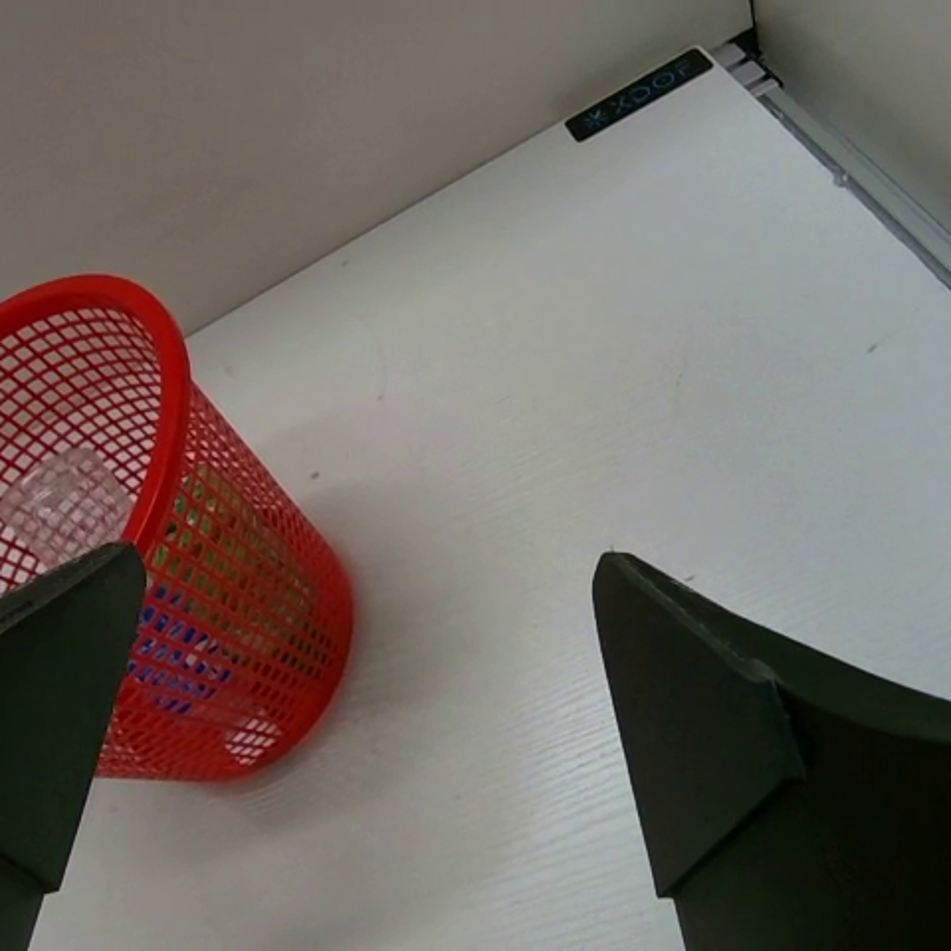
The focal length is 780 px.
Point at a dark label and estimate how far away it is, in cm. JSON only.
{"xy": [686, 68], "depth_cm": 58.4}
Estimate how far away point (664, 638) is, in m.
0.114
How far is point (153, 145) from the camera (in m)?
0.566
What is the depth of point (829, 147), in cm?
50.3
